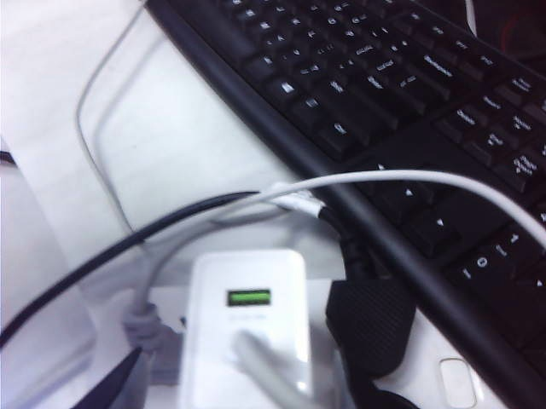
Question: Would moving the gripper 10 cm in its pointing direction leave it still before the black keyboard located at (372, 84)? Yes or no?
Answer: yes

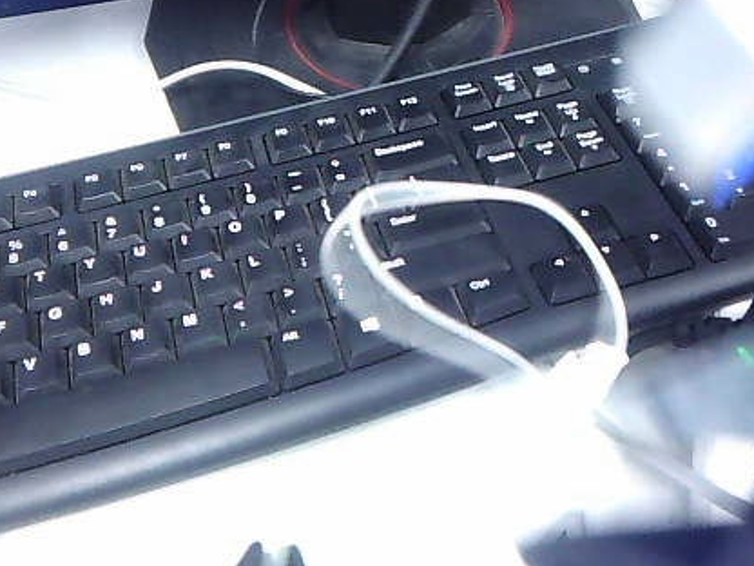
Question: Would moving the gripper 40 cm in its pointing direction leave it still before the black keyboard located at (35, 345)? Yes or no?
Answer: no

